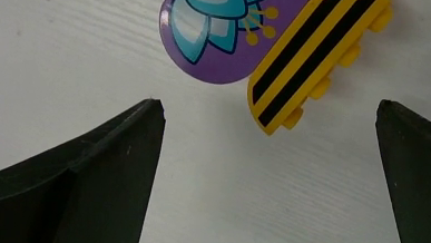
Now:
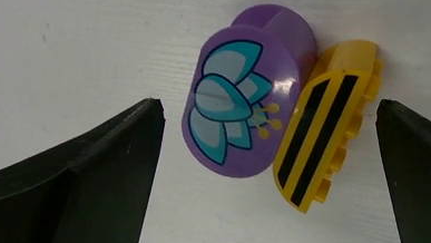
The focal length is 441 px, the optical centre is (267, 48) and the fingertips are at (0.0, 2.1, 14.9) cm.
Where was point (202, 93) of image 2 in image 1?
out of view
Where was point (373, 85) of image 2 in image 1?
[384, 16]
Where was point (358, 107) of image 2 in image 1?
[358, 39]
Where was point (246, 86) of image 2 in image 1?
out of view
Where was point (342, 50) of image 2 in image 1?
out of view
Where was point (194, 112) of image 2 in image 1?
out of view
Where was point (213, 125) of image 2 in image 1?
[197, 17]
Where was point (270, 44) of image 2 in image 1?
out of view
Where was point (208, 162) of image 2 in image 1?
[180, 57]
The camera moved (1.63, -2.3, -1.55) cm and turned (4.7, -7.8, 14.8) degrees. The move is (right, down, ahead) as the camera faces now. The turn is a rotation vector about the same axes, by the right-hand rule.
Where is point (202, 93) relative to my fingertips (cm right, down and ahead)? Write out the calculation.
In image 1: out of view, so can't triangulate
Depth ~ 15.9 cm
Right of the camera = (x - centre x) * depth / focal length = (202 - 267) * 15.9 / 441 = -2.3 cm
Down from the camera = (y - centre y) * depth / focal length = (93 - 48) * 15.9 / 441 = 1.6 cm
Offset = (right, down, depth) - fingertips = (-2.3, 1.6, 15.9) - (0.0, 2.1, 14.9) = (-2.3, -0.5, 1.0) cm
Between the fingers? maybe
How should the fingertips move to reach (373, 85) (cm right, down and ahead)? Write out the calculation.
In image 1: (384, 16)
Lens distortion: small
Without the rotation = (384, 16) rotated by (-4.7, 7.8, -14.8) degrees = (442, 13)
Parallax in y = 13 - 85 = -72 px
Pixels from centre = 13 - 48 = -35 px
Depth = (focal length * move down - pixels from centre * move ahead) / parallax = (441 * (-2.3) - (-35) * (-1.55)) / (-72) = (-1014.3 - 54.25) / (-72) = -1068.55 / (-72) = 14.8 cm
Right of the camera = (x - centre x) * depth / focal length = (373 - 267) * 14.8 / 441 = 3.6 cm
Down from the camera = (y - centre y) * depth / focal length = (85 - 48) * 14.8 / 441 = 1.2 cm
Offset = (right, down, depth) - fingertips = (3.6, 1.2, 14.8) - (0.0, 2.1, 14.9) = (3.6, -0.9, -0.1) cm
Between the fingers? maybe
